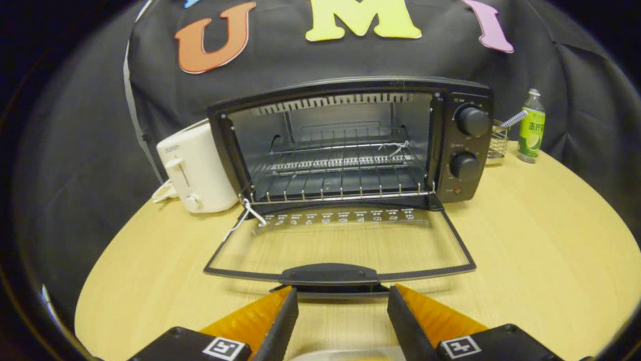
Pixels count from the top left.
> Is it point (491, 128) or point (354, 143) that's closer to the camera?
point (491, 128)
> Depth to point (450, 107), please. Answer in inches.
7.6
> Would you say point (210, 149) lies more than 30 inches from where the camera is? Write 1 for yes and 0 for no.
0
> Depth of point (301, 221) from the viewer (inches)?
12.0
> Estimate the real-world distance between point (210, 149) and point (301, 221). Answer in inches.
7.1
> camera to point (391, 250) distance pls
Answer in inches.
9.0
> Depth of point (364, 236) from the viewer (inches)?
10.2
